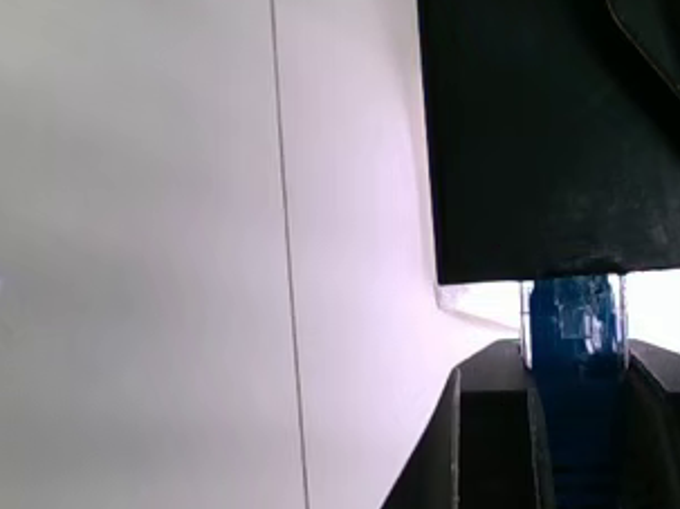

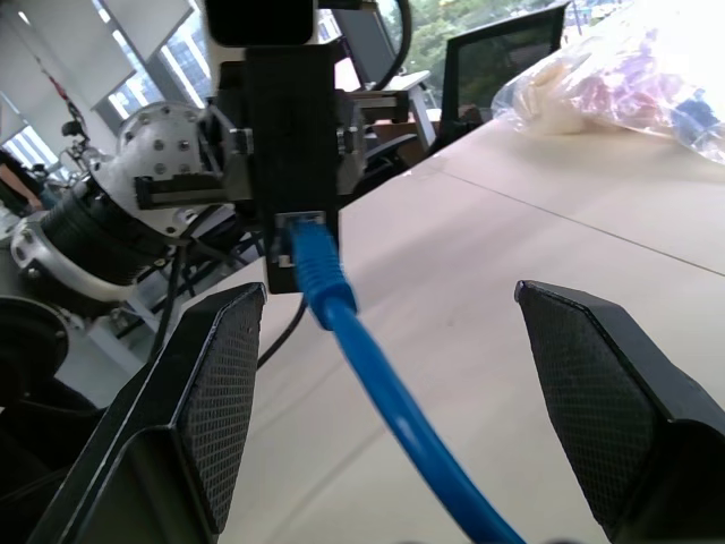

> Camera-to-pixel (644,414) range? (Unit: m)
Approximately 0.061 meters.
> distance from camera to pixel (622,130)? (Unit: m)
Approximately 0.427 meters.
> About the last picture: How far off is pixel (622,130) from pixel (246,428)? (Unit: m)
Approximately 0.472 meters.
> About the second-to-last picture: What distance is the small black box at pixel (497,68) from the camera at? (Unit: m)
Approximately 0.088 meters.
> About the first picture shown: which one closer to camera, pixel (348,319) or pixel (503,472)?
Pixel (503,472).
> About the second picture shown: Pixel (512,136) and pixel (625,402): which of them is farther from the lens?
Pixel (512,136).
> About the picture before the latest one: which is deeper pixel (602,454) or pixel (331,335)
Pixel (331,335).
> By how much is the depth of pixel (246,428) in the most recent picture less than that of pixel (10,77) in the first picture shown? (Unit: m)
0.134 meters.
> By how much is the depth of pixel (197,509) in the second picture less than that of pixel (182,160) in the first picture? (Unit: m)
0.198 meters.
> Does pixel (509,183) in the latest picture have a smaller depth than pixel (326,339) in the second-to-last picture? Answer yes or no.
No.
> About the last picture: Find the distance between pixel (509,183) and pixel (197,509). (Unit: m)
Approximately 0.453 meters.
